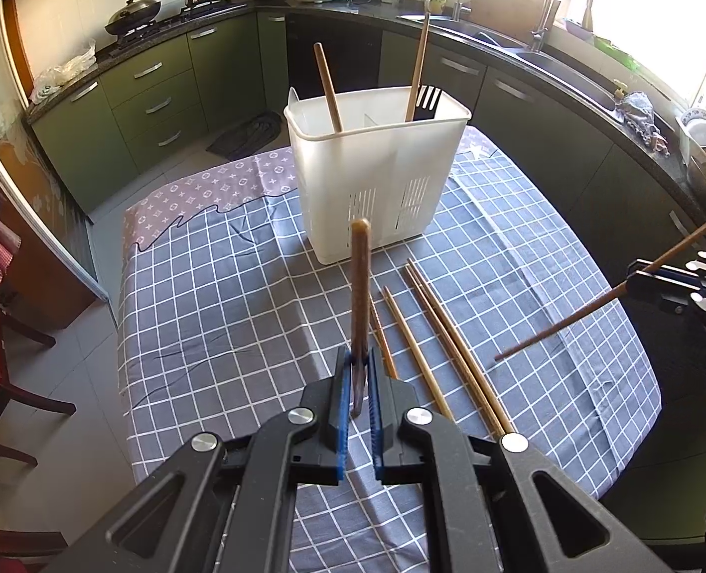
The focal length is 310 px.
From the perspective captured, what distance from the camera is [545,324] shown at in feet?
0.950

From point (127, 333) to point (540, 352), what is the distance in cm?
44.3

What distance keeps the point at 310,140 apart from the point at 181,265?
226mm

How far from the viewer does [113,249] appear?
1178 millimetres

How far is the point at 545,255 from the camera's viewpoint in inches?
13.34

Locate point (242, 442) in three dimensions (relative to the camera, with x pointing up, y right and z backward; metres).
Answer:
(-0.044, -0.031, -0.074)

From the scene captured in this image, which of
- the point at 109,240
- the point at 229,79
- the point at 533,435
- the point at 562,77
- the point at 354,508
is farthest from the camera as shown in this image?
the point at 229,79

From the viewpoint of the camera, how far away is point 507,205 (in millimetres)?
380

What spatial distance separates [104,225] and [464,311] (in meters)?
1.800

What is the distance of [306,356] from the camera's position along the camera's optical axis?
268 millimetres

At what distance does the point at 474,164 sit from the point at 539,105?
448mm

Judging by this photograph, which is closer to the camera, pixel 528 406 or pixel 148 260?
pixel 528 406

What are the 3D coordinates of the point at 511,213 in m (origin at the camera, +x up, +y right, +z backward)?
(0.099, 0.217, -0.371)

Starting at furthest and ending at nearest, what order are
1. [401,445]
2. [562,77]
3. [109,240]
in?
[109,240] > [562,77] > [401,445]

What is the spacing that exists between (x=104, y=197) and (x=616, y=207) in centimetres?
219.9

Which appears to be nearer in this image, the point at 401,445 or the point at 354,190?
the point at 401,445

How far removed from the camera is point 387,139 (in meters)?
0.199

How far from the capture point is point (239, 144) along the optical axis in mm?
1544

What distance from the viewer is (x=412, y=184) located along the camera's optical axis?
0.255 metres

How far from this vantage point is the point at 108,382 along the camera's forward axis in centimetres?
87.4

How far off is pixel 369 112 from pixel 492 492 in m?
0.270

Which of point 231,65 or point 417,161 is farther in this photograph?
point 231,65

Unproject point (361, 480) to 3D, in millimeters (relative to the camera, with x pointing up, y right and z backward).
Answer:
(-158, 7, -214)
